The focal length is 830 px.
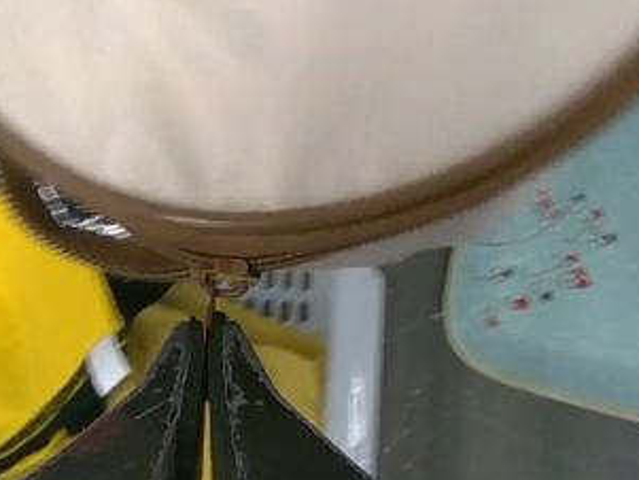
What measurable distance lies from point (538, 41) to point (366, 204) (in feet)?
0.102

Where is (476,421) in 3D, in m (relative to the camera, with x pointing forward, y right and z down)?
(0.394, 0.071, 0.083)

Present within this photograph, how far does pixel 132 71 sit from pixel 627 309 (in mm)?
304

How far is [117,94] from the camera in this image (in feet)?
0.418

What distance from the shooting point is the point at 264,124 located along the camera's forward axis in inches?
4.75

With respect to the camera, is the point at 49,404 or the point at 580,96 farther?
the point at 49,404

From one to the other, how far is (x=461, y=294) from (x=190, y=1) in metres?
0.280

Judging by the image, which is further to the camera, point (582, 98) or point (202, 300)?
point (202, 300)

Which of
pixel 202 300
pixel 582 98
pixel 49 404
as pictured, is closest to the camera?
pixel 582 98

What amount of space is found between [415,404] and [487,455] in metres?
0.039

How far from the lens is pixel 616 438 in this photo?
0.378 metres

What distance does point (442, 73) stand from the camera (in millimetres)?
115

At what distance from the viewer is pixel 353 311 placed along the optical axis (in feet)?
1.009

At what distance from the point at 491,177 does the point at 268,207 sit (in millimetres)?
31

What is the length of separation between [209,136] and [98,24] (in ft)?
0.088

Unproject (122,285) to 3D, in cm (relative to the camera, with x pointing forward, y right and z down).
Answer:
(40.4, -9.8, 2.3)

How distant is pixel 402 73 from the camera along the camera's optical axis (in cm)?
11.6

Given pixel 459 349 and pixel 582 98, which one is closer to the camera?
pixel 582 98

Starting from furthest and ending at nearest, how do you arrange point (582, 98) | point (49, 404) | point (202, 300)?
1. point (202, 300)
2. point (49, 404)
3. point (582, 98)

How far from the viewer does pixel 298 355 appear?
0.391m

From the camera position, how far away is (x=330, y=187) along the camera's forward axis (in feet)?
0.385

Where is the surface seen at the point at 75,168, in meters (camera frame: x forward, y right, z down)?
(0.128, -0.039, -0.011)

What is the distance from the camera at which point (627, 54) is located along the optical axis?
111 millimetres
